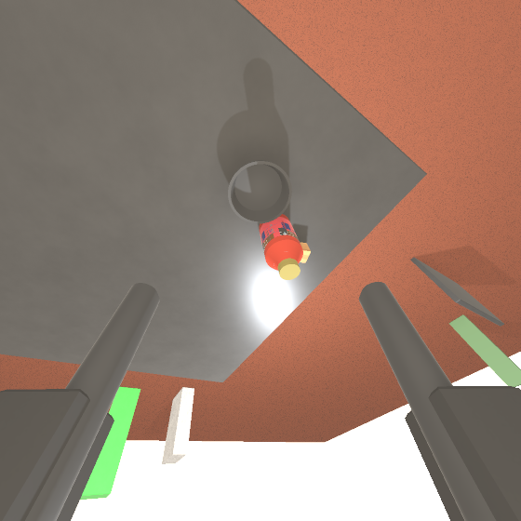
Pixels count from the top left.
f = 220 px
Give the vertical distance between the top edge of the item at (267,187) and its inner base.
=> 1.0 inches
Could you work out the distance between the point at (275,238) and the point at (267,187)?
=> 3.4 inches
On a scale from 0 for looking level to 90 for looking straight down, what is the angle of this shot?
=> 51°
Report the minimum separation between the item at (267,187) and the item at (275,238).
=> 0.2 inches
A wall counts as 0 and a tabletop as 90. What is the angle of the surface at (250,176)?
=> 90°
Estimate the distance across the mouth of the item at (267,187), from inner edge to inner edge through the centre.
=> 3.5 inches
